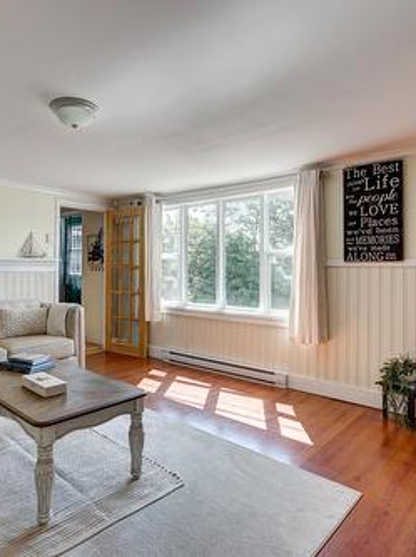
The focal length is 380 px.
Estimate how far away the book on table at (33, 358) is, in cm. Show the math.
Endpoints: (8, 356), (53, 362)
Physical size ≈ 30.0 cm
Size in the image = √((53 - 8)² + (362 - 356)²) = 45 px
Distance = focal length × physical size / size in the image = 380 × 30.0 / 45 = 253.3 cm
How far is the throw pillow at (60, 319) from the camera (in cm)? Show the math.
Endpoints: (60, 302), (55, 335)
Physical size ≈ 34.9 cm
Size in the image = √((60 - 55)² + (335 - 302)²) = 33 px
Distance = focal length × physical size / size in the image = 380 × 34.9 / 33 = 401.9 cm
